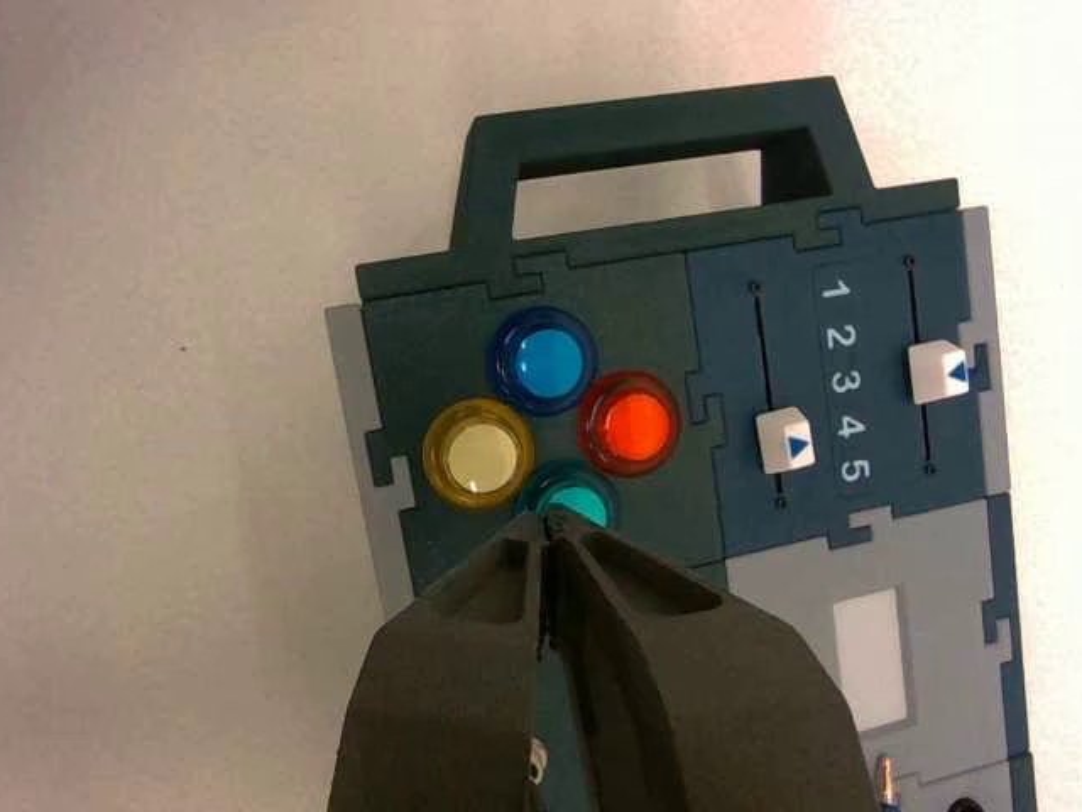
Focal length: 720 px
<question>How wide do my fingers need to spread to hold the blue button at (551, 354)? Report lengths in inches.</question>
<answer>approx. 0.8 in</answer>
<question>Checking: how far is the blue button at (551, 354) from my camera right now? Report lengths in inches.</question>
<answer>approx. 8.2 in</answer>
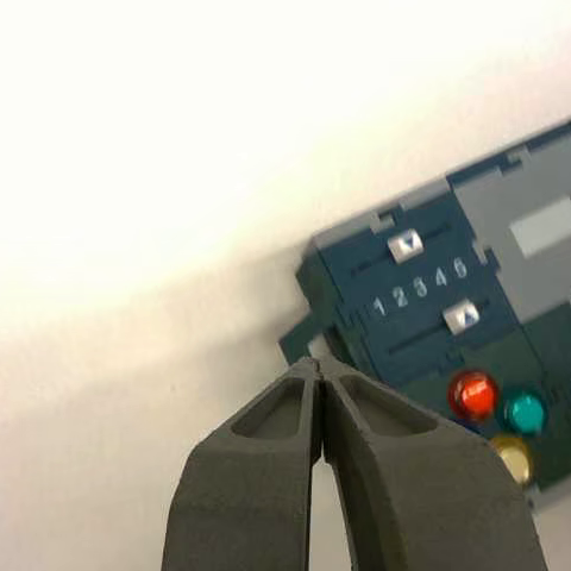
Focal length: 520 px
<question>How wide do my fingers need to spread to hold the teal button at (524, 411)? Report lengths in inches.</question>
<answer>approx. 1.0 in</answer>
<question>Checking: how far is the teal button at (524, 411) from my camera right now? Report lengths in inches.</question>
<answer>approx. 12.5 in</answer>
